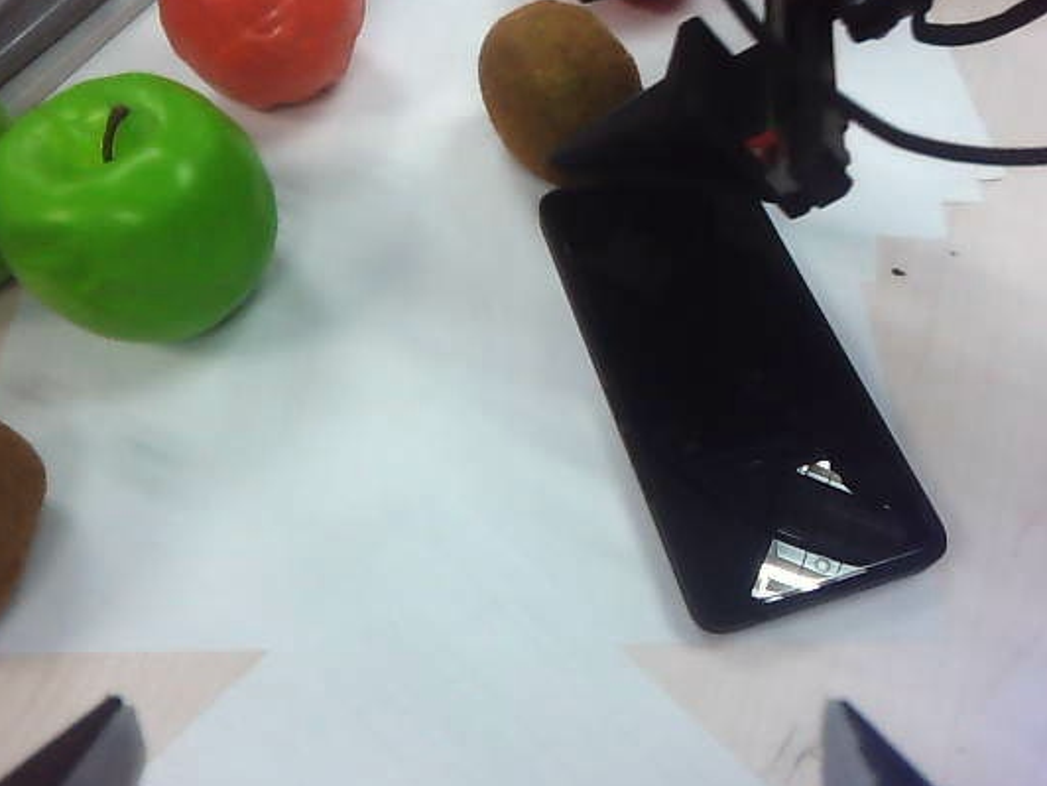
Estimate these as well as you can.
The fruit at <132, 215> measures 3.0 inches across.
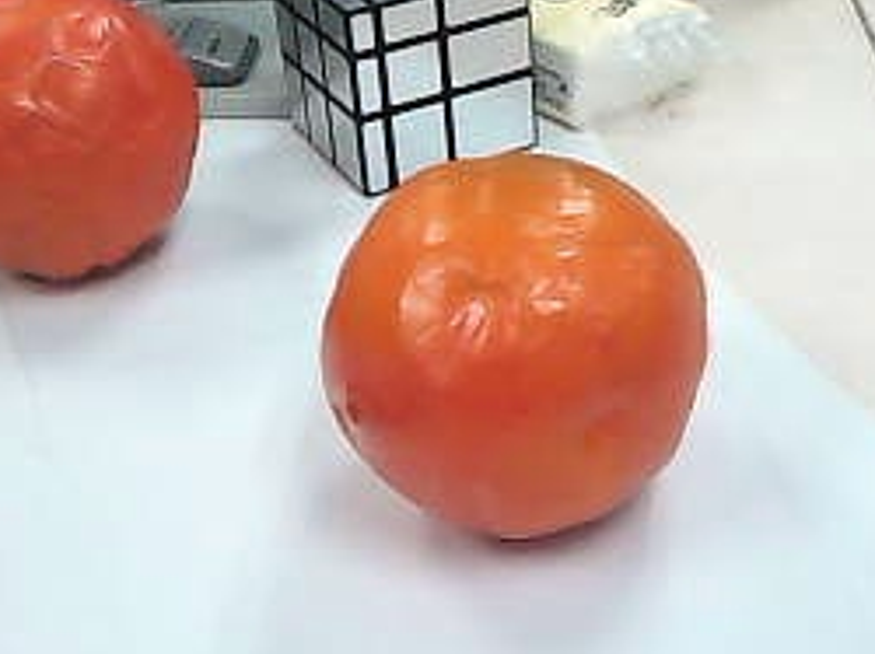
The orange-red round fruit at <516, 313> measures 2.8 inches across.
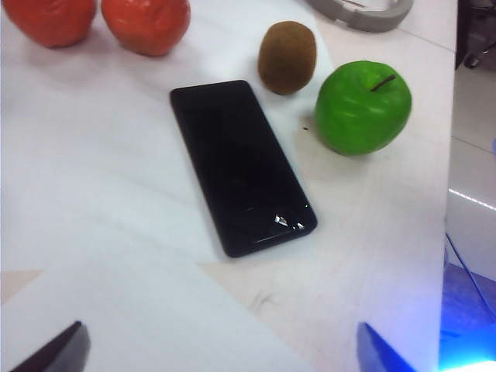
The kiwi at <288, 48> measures 2.1 inches across.
